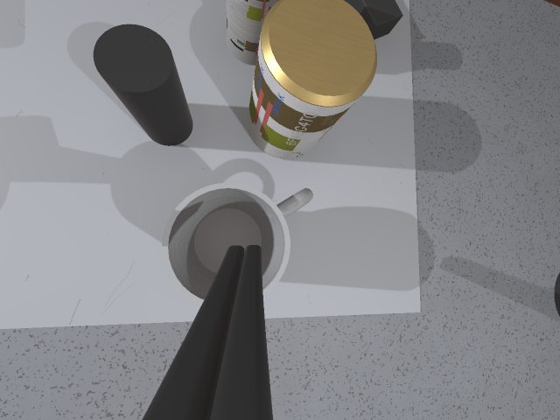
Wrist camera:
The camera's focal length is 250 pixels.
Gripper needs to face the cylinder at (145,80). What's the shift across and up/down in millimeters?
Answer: left 61 mm, then up 80 mm
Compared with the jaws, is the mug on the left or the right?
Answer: left
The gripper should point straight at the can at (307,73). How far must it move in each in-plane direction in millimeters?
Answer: right 33 mm, then up 83 mm
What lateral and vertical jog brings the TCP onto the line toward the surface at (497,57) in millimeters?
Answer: right 308 mm, then up 141 mm
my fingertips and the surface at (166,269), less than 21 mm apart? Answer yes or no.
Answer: no
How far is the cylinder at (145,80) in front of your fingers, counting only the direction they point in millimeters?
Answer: 66 mm
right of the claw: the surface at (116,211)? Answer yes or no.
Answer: no
